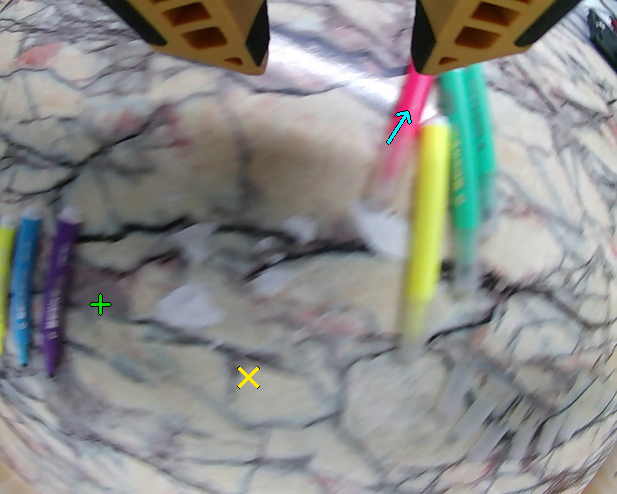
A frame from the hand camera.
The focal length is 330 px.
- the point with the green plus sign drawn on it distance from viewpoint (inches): 5.7
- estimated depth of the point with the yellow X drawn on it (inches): 6.5
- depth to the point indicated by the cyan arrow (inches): 6.2
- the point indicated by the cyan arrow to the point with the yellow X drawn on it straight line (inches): 6.6
